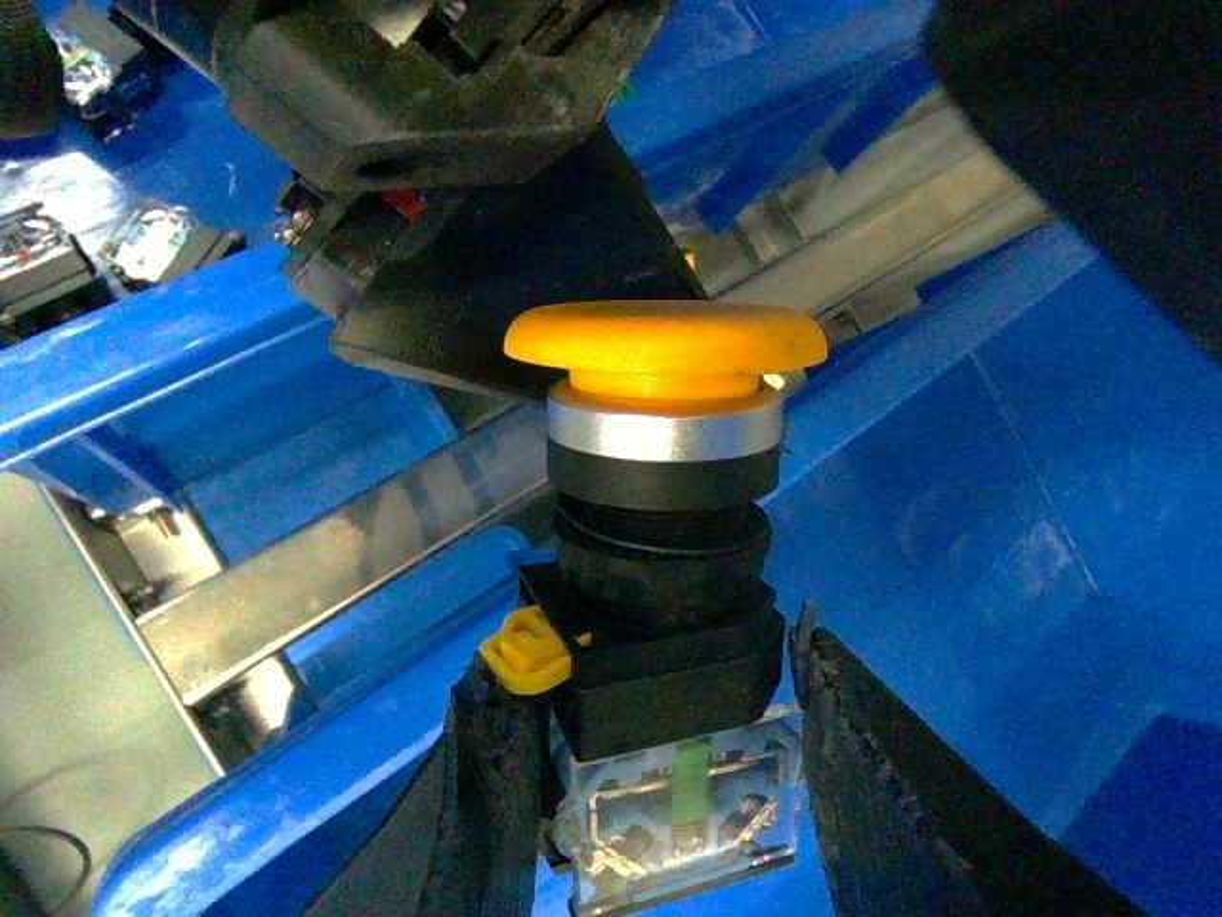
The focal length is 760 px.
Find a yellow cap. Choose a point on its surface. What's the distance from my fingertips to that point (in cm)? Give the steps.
Where the fingertips would meet: at (671, 639), depth: about 10.0 cm
Yellow cap: at (638, 352), depth: about 7.7 cm
Ahead = object depth - fingertip depth = 7.7 - 10.0 = -2.3 cm
Right of the fingertips: about -0.5 cm
Down from the fingertips: about -3.4 cm
Total distance = sqrt(ahead^2 + right^2 + down^2) = sqrt((-2.3)^2 + (-0.5)^2 + (-3.4)^2) = 4.1 cm
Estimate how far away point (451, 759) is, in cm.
7.3
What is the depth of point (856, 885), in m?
0.081
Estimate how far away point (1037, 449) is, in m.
0.444
